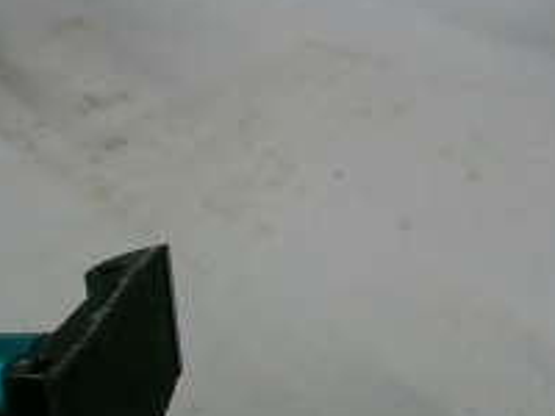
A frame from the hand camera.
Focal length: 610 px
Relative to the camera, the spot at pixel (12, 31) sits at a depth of 0.30 metres.
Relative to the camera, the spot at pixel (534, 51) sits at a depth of 0.25 metres.
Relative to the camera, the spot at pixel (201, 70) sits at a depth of 0.26 metres.
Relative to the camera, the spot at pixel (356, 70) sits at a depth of 0.25 metres.
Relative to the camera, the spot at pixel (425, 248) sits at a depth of 0.17 metres.
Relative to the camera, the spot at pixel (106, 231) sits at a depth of 0.19 metres.
